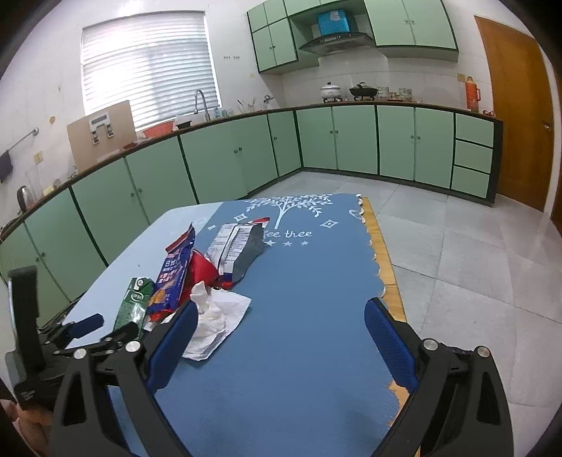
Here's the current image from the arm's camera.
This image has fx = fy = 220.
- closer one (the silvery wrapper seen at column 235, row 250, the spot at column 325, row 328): The spot at column 325, row 328.
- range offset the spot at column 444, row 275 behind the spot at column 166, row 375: 0.756 m.
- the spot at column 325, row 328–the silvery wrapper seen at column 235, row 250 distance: 0.161 m.
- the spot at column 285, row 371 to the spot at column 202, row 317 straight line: 0.102 m.
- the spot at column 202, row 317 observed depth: 0.207 m.
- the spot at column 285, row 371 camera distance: 0.173 m.
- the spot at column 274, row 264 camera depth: 0.308 m.
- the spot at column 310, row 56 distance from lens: 1.877 m.
